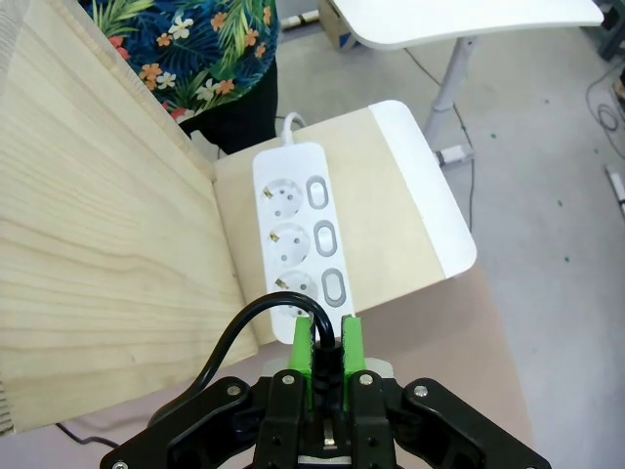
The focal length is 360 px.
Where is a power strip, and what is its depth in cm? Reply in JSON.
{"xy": [296, 220], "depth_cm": 30.8}
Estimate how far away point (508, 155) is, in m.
1.34
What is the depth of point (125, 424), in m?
0.36
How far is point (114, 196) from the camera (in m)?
0.15
